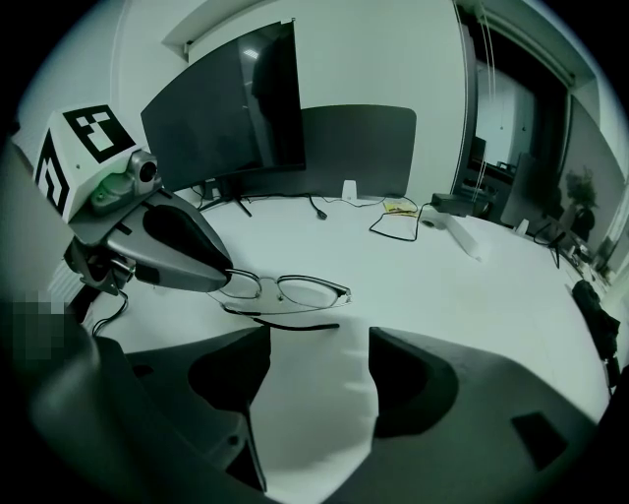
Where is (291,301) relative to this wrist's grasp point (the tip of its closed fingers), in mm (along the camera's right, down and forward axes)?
(-22, 3, 61)

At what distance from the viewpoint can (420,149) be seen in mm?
321

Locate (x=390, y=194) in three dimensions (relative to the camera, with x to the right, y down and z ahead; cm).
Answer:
(21.7, -17.2, 39.2)

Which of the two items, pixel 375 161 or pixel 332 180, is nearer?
pixel 375 161

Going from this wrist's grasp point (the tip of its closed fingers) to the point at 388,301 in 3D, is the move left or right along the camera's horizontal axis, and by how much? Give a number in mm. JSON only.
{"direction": "right", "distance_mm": 90}

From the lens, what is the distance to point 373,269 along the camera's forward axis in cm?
20.1

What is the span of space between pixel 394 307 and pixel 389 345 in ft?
0.338

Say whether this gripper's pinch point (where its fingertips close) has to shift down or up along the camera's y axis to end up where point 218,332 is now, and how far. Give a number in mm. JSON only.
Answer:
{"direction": "down", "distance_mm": 33}

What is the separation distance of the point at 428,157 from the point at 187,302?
64.2cm

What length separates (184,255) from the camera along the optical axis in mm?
94

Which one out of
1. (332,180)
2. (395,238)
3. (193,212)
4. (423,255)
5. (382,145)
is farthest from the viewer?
(332,180)

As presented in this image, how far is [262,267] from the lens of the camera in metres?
0.218

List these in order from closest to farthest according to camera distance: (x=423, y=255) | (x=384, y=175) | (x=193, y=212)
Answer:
(x=193, y=212)
(x=423, y=255)
(x=384, y=175)

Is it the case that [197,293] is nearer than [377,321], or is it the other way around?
[377,321]

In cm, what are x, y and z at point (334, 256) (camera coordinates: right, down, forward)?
(2.8, 0.5, 22.9)

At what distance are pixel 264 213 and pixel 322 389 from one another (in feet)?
1.308

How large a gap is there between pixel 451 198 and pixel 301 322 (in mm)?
393

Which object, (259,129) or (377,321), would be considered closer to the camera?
(377,321)

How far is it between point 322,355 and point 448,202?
1.229ft

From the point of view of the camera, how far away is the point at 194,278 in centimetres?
9.7

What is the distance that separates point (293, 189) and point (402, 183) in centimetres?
33.4

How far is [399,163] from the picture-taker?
333mm

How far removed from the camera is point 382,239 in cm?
25.8

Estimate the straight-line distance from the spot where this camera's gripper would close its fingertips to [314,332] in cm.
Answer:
3.9

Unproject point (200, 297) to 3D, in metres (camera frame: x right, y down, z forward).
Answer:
(-0.161, 0.062, 0.172)

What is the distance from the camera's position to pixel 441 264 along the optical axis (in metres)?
0.197

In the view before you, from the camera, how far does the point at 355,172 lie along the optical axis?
38.1 cm
